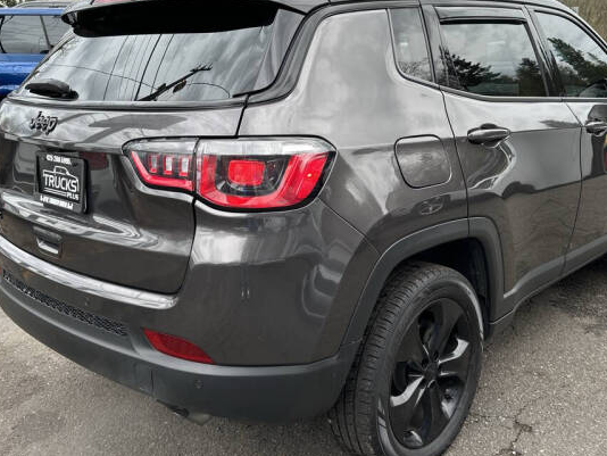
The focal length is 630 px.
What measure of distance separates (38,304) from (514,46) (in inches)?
88.6

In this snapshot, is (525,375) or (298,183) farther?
(525,375)

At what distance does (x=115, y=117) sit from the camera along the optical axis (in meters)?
2.01

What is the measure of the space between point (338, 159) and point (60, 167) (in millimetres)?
963

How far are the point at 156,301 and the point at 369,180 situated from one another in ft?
2.42

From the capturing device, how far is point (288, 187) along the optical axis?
5.86 feet

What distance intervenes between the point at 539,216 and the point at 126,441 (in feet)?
6.51

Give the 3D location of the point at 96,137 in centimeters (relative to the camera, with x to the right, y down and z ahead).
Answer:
(-65, -29, 201)

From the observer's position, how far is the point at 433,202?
214 centimetres

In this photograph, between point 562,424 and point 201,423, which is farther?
point 562,424

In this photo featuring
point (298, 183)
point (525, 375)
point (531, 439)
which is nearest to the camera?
point (298, 183)

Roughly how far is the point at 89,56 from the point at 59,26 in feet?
20.2

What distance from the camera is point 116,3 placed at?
7.66 ft

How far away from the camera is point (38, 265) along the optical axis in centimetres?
230

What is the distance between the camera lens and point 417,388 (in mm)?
2309

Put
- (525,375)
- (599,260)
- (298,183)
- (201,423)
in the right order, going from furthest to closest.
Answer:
(599,260) → (525,375) → (201,423) → (298,183)

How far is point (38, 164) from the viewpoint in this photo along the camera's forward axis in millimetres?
2277

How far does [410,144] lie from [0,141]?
62.5 inches

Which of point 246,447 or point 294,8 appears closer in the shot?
point 294,8

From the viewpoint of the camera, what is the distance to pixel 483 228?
7.85 ft

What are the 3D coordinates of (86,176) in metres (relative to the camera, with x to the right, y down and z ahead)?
(-0.69, -0.16, 2.05)

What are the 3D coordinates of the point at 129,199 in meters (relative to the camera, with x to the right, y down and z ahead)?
(-0.53, -0.09, 1.94)

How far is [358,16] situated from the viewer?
6.89ft
